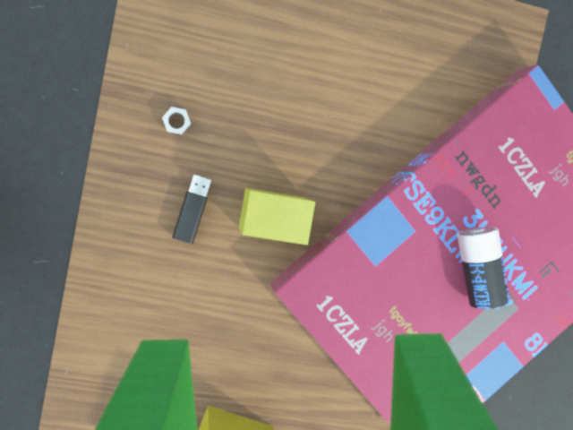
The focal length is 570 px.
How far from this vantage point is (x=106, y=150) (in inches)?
14.77

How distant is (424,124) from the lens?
0.41 metres

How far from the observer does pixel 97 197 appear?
377 mm

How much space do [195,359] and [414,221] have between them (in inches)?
7.06

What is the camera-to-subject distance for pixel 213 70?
38.0 centimetres

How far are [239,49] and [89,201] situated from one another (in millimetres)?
143

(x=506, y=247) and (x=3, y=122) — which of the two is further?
(x=506, y=247)

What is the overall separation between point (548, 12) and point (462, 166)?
5.40 inches

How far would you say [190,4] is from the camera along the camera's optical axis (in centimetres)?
37.4

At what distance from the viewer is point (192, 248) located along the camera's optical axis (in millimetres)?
389

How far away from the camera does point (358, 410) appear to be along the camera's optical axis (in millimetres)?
418

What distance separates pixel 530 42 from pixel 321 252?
0.714 ft

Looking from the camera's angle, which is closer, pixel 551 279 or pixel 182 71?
pixel 182 71

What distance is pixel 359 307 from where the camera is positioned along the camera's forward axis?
0.38m

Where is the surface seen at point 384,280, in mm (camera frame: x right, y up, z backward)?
(67, -45, -384)

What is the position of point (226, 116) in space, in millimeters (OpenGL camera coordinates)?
(-40, 67, -384)

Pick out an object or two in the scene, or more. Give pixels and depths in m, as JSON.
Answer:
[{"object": "block", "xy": [276, 216], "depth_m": 0.356}, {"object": "plug", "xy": [192, 210], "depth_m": 0.377}, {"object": "book", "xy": [419, 254], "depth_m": 0.386}, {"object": "battery", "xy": [483, 267], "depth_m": 0.367}, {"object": "nut", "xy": [170, 114], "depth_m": 0.371}]
